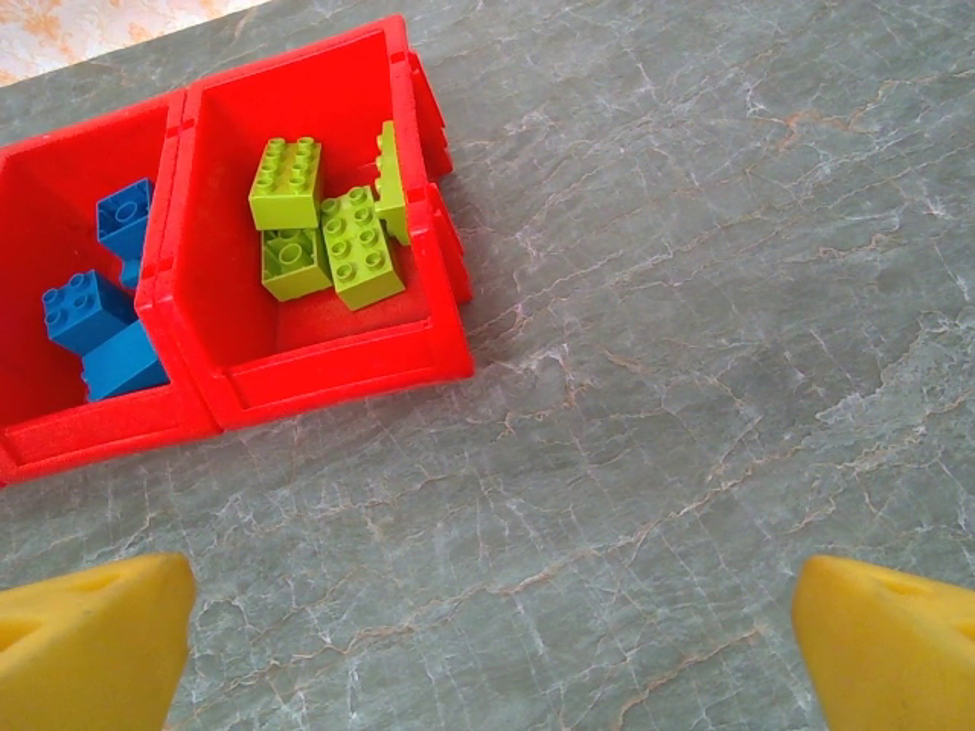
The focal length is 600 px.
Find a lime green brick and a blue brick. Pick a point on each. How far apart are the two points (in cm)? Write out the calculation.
Lime green brick: pixel (360, 259), depth ≈ 30.5 cm
Blue brick: pixel (86, 311), depth ≈ 30.8 cm
Offset in the image plane ≈ 14.7 cm
Depth offset = 30.8 - 30.5 = 0.3 cm
Distance = sqrt(offset in the image plane^2 + depth offset^2) = sqrt(14.7^2 + 0.3^2) = 14.7 cm
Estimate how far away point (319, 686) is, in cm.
24.0
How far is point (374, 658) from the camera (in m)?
0.24
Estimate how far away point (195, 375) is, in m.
0.26
